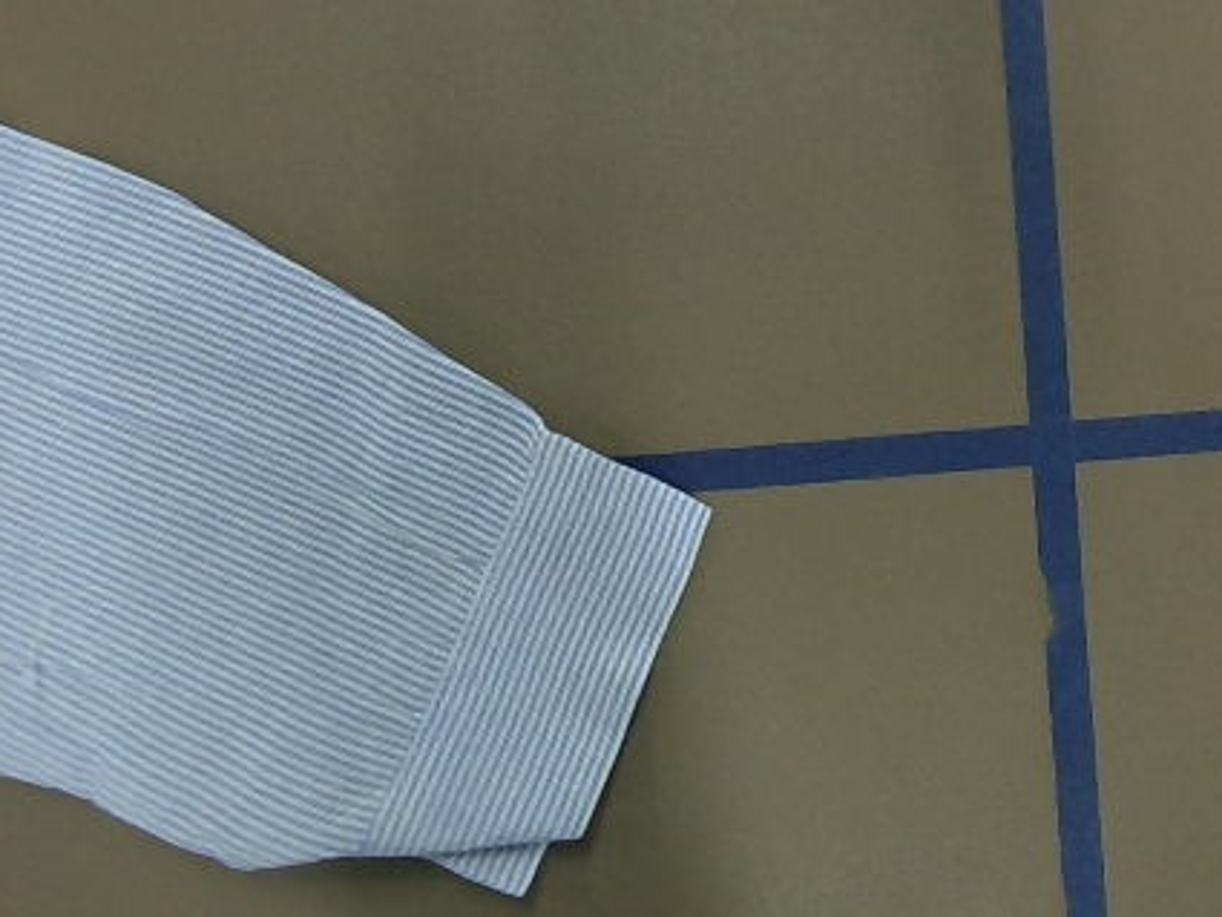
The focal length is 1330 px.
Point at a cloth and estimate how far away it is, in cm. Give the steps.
Pixel: (208, 559)
Opposite edges: (75, 792), (284, 260)
Size in the image = √((284 - 75)² + (792 - 260)²) = 572 px
Physical size ≈ 13.5 cm
Depth = focal length × physical size / size in the image = 1330 × 13.5 / 572 = 31.4 cm
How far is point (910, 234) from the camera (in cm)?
31.1
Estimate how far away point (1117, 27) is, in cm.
30.9
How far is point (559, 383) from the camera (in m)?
0.314
